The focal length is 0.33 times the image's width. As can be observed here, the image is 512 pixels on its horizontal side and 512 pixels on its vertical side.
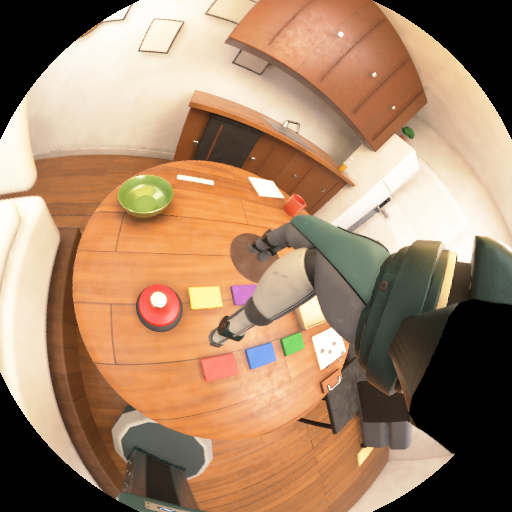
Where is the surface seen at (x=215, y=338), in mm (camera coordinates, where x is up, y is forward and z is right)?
(-68, 126, -33)

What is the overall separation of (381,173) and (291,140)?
1.191 metres

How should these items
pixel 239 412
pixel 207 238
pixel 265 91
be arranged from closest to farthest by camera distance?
pixel 239 412 → pixel 207 238 → pixel 265 91

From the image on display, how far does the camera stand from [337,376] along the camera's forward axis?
0.465 metres

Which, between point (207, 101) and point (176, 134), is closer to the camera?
point (207, 101)

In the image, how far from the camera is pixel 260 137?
1.125 meters

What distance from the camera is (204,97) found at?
855 mm

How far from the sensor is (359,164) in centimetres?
163.1

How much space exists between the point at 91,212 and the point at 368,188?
281.7 cm

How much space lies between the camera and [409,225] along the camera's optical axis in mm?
1610

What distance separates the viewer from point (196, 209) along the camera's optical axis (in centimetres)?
54.9

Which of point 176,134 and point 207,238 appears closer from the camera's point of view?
point 207,238

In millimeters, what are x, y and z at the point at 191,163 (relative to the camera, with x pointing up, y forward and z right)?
(429, 666, -299)

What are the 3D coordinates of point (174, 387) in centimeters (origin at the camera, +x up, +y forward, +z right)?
(-29.0, 26.4, -18.0)

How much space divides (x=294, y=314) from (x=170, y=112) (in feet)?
6.900

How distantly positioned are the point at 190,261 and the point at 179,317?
16.1cm

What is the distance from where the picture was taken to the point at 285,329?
0.489m

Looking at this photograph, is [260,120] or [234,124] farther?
[260,120]

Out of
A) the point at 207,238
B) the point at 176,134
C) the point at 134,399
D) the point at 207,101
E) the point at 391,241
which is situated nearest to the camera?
the point at 134,399

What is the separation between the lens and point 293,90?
1224mm

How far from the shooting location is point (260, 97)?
1279 millimetres

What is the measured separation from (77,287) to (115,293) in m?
0.116

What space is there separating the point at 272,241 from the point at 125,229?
0.448 meters
